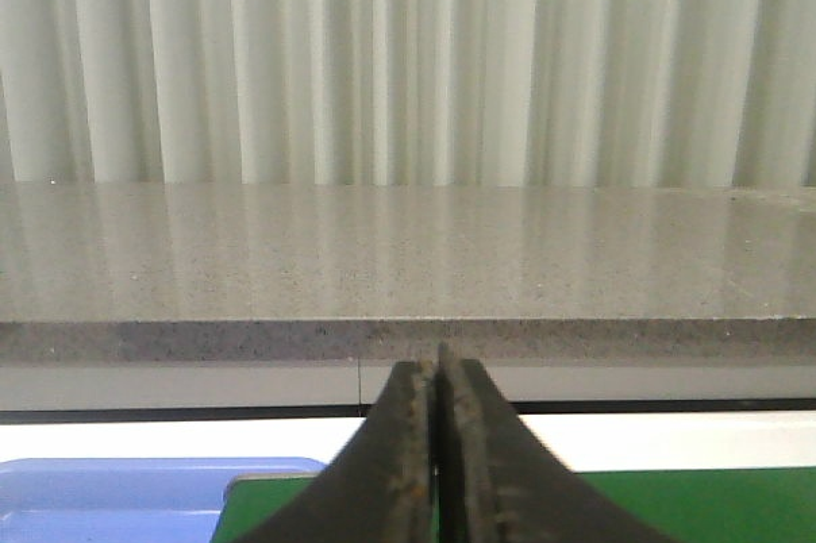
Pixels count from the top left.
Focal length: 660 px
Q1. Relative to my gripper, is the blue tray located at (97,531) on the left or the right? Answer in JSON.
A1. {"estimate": "left"}

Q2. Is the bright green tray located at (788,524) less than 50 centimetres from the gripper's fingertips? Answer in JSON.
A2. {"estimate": true}

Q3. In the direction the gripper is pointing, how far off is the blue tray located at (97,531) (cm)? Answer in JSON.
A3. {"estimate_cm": 26.2}

